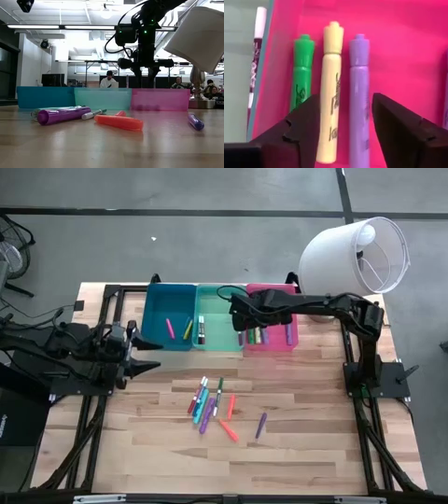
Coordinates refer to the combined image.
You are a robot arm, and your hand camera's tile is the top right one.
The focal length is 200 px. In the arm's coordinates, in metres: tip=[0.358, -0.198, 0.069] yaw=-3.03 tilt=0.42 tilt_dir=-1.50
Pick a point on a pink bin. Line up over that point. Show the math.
Pink bin: at (398, 8)
Going straight down, the gripper lands at: (340, 94)
Offset right in the picture ≈ 0.058 m
Offset up in the picture ≈ 0.082 m
Picture right, in the arm's axes = (cos(yaw), sin(yaw)) = (cos(-3.03), sin(-3.03)) = (-0.994, -0.111)
Picture up, in the arm's axes = (-sin(yaw), cos(yaw)) = (0.111, -0.994)
Move = offset right × picture right + offset up × picture up = 0.058 × (-0.994, -0.111) + 0.082 × (0.111, -0.994) = (-0.049, -0.088) m
Goal = tip + move = (0.358, -0.198) + (-0.049, -0.088) = (0.309, -0.286) m
Distance to move = √((-0.049)² + (-0.088)²) = 0.101 m
Lined up before moving (within 0.02 m)? 0.101 ≥ 0.02, so no
